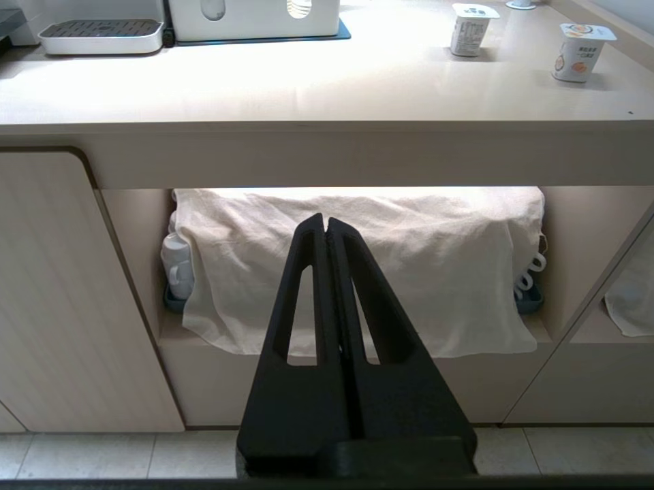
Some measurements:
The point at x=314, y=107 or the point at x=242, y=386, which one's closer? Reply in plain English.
It looks like the point at x=314, y=107 is nearer.
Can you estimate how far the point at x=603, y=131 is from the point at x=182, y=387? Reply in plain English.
It's about 36 in.
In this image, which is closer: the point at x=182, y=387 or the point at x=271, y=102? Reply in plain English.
Pretty sure it's the point at x=271, y=102.
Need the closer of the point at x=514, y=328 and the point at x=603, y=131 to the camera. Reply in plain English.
The point at x=603, y=131 is nearer the lens.
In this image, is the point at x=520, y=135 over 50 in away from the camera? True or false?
False.
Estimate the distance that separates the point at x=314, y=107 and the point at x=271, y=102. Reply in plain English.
Close to 2 in.
